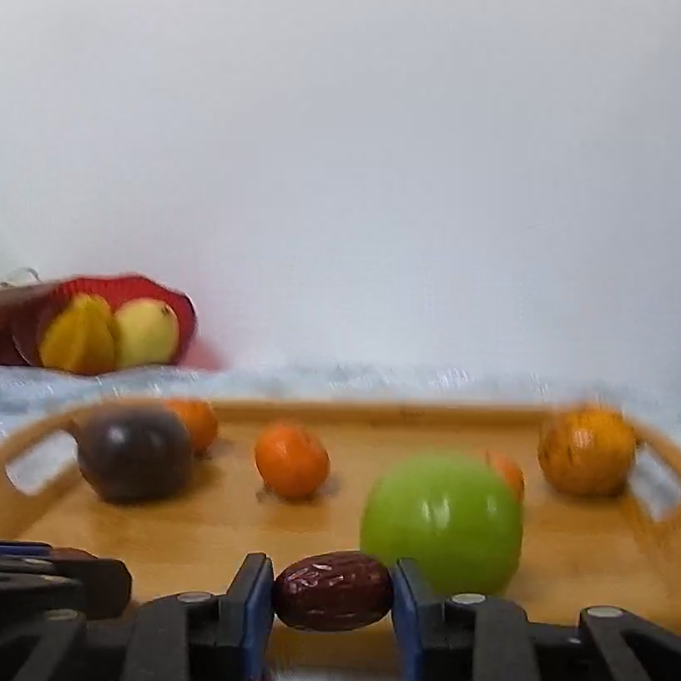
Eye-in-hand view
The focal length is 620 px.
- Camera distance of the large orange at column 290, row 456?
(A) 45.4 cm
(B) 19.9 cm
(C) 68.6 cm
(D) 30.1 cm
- (D)
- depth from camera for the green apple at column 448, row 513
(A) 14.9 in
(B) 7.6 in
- (B)
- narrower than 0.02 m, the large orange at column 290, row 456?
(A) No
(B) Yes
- (A)
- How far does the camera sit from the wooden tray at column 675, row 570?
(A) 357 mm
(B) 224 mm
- (B)
